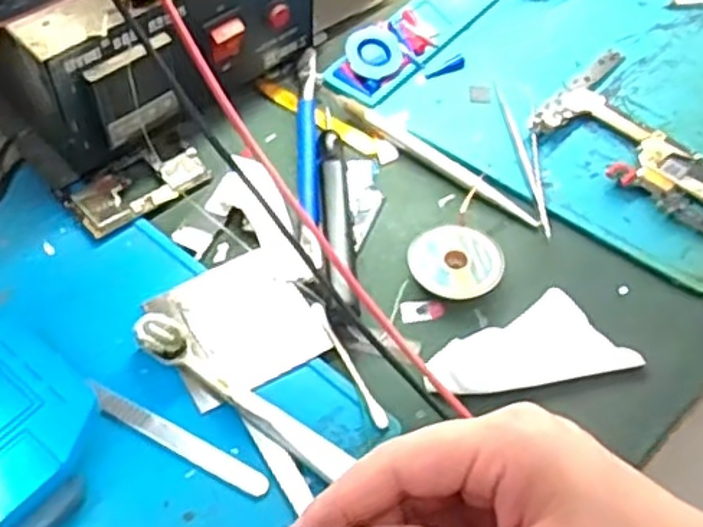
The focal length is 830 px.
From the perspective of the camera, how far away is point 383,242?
42.7 centimetres

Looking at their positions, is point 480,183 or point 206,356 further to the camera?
point 480,183

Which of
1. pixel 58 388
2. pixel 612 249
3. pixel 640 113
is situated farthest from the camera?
pixel 640 113

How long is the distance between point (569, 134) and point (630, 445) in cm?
18.2

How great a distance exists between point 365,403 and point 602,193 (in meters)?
0.180

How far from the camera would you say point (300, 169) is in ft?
1.461

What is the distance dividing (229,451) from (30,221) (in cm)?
16.8

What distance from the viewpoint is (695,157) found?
46.0 centimetres

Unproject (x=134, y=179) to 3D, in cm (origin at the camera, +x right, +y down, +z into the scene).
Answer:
(-11.5, -4.5, 44.2)

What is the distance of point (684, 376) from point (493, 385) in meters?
0.089

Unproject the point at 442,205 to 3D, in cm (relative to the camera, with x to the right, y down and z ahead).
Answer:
(4.9, -3.1, 44.4)

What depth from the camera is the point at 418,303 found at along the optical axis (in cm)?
40.6

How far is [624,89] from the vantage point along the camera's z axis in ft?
1.638

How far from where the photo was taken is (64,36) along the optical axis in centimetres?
38.3

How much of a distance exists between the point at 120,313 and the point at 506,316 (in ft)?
0.604

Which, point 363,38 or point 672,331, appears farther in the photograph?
point 363,38

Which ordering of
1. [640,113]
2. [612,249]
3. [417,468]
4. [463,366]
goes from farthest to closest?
[640,113], [612,249], [463,366], [417,468]

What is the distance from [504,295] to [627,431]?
82mm

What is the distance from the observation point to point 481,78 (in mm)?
499

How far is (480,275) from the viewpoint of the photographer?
1.323 ft

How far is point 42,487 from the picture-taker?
321mm

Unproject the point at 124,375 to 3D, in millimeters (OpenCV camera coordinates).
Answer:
(-102, 50, 374)

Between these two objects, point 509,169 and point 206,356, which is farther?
point 509,169
